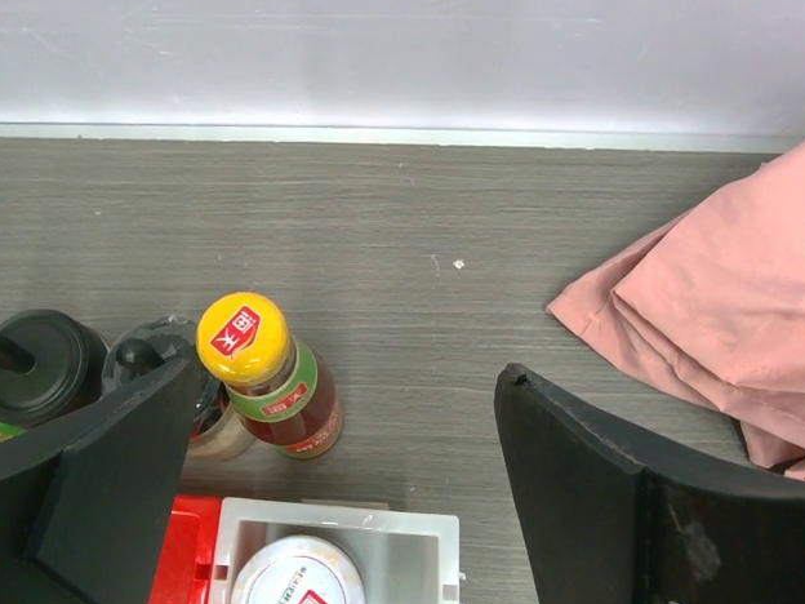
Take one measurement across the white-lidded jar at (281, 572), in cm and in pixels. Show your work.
Physical size ≈ 5.4 cm
Edges: (240, 572), (357, 572)
Size in pixels = 357 - 240 = 117 px
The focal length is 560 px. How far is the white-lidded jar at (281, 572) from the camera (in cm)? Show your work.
Distance = focal length × physical size / size in pixels = 560 × 5.4 / 117 = 25.8 cm
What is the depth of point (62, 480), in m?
0.083
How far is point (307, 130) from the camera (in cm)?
46.0
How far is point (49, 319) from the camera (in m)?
0.290
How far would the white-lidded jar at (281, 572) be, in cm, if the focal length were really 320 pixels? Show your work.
Distance = focal length × physical size / size in pixels = 320 × 5.4 / 117 = 14.8 cm
